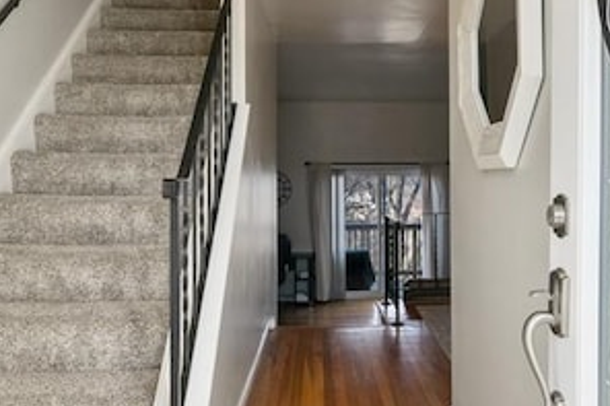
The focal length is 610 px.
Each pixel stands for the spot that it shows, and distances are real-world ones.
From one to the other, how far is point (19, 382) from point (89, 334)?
27cm

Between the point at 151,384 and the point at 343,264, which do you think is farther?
the point at 343,264

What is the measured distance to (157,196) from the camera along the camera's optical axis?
119 inches

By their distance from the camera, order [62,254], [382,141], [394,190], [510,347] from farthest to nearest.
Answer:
[394,190] > [382,141] > [62,254] > [510,347]

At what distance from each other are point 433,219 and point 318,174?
1.98 m

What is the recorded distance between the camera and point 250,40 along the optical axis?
3.72 meters

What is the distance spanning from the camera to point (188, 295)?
2238 millimetres

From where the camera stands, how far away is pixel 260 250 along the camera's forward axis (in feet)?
14.1

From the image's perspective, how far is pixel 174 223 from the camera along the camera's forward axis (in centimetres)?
195

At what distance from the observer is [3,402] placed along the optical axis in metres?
2.16

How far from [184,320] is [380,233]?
26.0 ft

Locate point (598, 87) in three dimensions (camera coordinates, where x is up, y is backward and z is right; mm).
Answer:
(181, -921, 463)

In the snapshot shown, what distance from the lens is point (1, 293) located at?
2.70m

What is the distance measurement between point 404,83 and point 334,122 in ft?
4.74

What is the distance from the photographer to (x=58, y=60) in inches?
145

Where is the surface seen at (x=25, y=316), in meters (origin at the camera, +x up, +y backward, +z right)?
(-0.44, -2.48, -1.07)

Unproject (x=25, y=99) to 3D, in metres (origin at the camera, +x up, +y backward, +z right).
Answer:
(0.54, -3.35, -1.45)

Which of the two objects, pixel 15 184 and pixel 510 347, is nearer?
pixel 510 347

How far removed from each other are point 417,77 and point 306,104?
1926 mm

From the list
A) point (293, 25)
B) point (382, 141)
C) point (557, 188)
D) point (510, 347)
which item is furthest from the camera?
point (382, 141)

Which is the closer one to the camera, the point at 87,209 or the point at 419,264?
the point at 87,209

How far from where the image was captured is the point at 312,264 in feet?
29.4

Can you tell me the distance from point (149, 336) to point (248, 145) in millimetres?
1427
